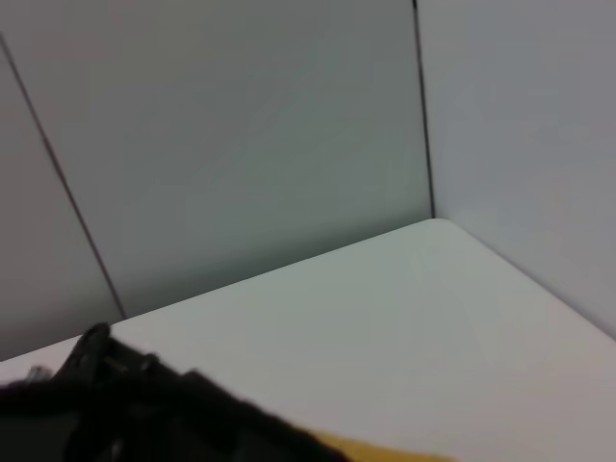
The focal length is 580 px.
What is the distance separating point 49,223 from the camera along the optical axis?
23.59 inches

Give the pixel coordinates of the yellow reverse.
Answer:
[385, 450]

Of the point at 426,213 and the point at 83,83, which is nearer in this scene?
the point at 83,83

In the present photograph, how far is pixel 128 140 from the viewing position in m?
0.58

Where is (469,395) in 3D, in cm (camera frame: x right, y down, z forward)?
(12.1, 12.7, 45.9)

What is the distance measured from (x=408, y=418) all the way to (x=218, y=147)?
335 mm

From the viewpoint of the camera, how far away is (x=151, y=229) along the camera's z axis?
636 millimetres

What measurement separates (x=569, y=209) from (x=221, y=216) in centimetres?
35.7

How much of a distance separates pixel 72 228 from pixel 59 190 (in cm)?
4.4

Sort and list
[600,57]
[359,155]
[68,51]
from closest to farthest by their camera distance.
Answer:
[600,57], [68,51], [359,155]

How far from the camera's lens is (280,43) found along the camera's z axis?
0.59m

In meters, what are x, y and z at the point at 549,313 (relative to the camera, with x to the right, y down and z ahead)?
(0.211, 0.073, 0.528)

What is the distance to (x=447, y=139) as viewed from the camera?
64.4cm

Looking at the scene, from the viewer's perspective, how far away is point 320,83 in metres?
0.62

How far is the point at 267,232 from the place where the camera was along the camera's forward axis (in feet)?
2.24

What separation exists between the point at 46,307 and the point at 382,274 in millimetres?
367

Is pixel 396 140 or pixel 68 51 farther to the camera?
pixel 396 140

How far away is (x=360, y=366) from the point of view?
1.662 ft
